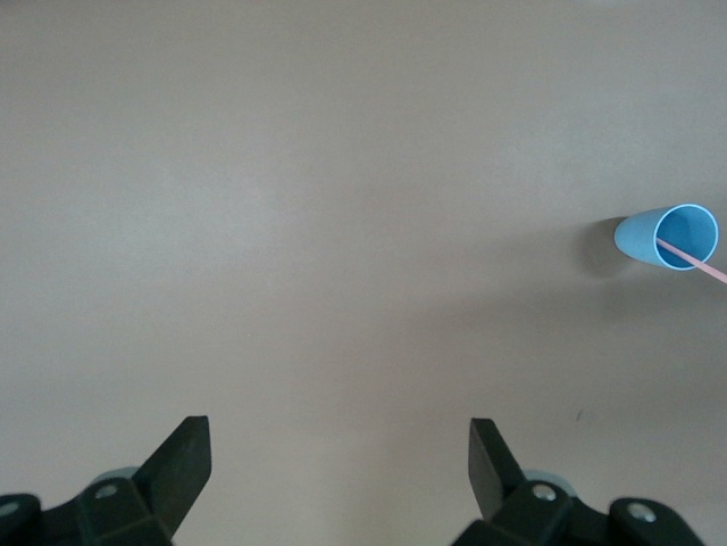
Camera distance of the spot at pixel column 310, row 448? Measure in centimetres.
64.9 centimeters
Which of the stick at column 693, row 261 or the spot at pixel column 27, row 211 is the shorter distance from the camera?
the stick at column 693, row 261
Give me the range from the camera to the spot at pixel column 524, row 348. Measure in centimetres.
63.6 centimeters
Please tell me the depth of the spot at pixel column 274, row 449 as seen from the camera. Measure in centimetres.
64.9 centimeters
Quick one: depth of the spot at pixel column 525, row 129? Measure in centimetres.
60.2 centimeters
